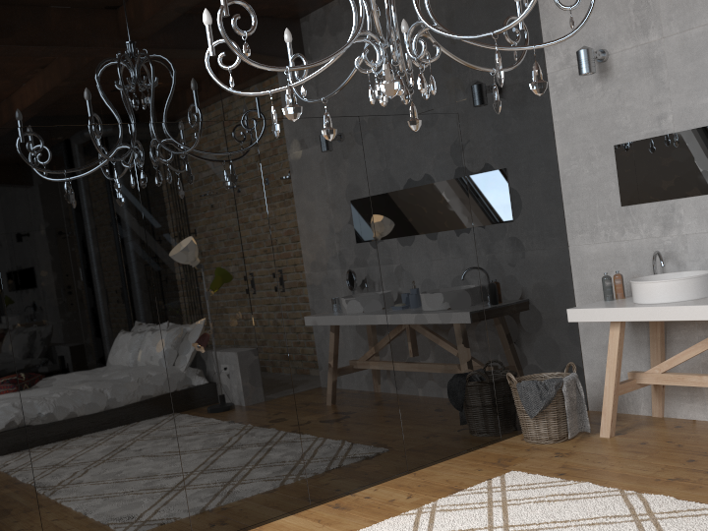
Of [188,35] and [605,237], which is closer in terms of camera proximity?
[188,35]

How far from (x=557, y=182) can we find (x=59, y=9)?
10.7 feet

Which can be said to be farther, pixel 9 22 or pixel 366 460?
pixel 366 460

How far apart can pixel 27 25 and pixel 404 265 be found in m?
2.28

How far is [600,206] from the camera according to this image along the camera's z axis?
5.50 metres

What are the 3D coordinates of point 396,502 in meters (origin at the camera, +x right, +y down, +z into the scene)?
(0.21, 1.19, 4.34)

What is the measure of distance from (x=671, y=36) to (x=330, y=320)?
8.25 ft

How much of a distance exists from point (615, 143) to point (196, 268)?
275 centimetres

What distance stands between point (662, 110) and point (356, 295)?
2096 mm

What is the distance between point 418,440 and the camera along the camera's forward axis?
4.90 m

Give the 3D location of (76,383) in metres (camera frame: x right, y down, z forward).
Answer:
(-1.21, 0.52, 3.79)

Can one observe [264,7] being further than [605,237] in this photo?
No

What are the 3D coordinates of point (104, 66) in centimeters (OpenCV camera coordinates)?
(-112, -89, 396)

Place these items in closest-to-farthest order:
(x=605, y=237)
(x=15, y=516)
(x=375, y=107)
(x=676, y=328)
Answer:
(x=15, y=516)
(x=375, y=107)
(x=676, y=328)
(x=605, y=237)

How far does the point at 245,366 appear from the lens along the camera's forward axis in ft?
14.0

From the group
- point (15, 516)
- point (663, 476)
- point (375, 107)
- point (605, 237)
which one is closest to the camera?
point (15, 516)

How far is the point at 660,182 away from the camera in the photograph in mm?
5133

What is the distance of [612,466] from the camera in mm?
4438

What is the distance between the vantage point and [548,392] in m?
4.93

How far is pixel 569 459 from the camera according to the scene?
15.3 feet

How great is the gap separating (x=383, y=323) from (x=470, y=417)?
86cm

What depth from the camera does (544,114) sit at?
568cm

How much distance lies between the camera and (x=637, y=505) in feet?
12.3
